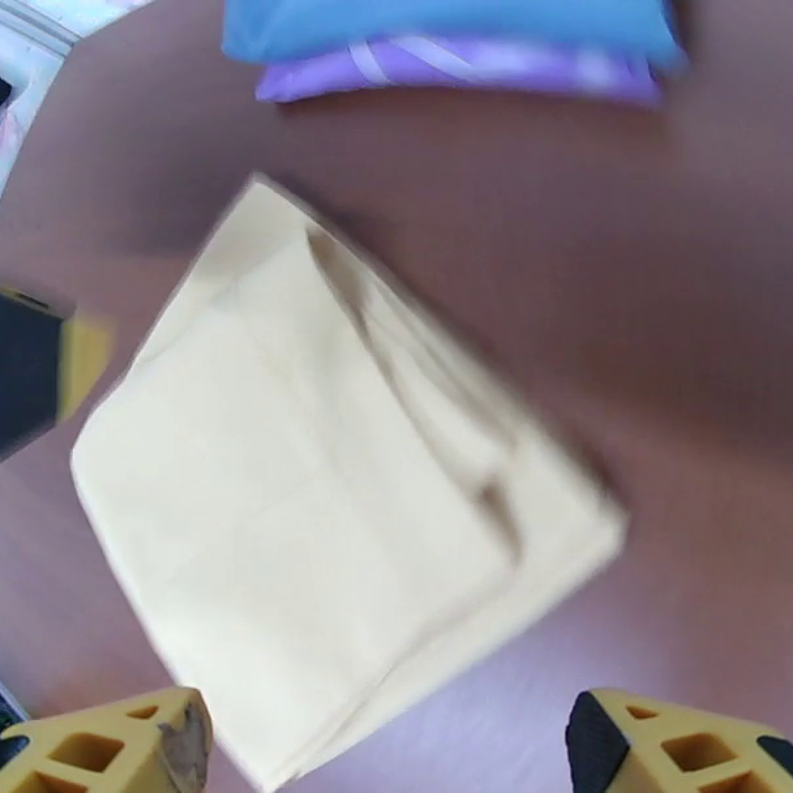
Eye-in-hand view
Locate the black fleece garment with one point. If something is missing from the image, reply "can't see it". can't see it
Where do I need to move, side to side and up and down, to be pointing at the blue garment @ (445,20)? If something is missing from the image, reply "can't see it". 1.6 cm to the right and 16.4 cm up
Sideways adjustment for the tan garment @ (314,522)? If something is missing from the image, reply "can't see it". 4.3 cm to the left
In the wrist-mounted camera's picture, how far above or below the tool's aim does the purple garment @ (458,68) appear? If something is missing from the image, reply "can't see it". 14.0 cm up
